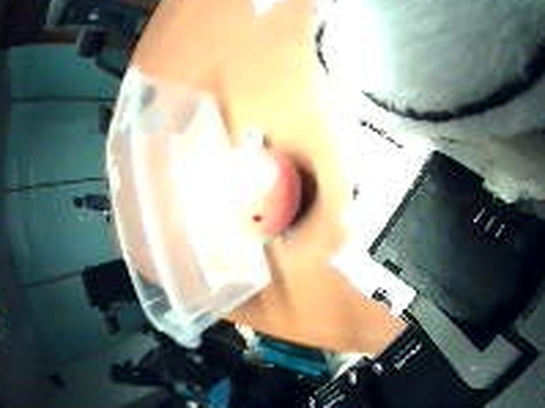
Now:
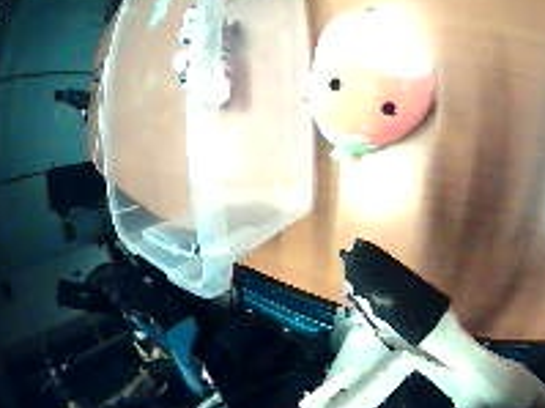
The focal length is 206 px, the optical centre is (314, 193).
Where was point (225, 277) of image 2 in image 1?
[197, 335]
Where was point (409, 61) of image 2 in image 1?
[255, 187]
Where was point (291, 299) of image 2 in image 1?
[294, 350]
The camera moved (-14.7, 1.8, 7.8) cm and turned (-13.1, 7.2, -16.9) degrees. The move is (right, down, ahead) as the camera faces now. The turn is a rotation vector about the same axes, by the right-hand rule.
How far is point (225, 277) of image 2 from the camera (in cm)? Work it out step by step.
Match in image 1: (197, 335)
Lens distortion: too large to triangulate
Depth ≈ 13.0 cm
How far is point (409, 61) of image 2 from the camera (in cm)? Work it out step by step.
Match in image 1: (255, 187)
Lens distortion: too large to triangulate
Depth ≈ 12.5 cm
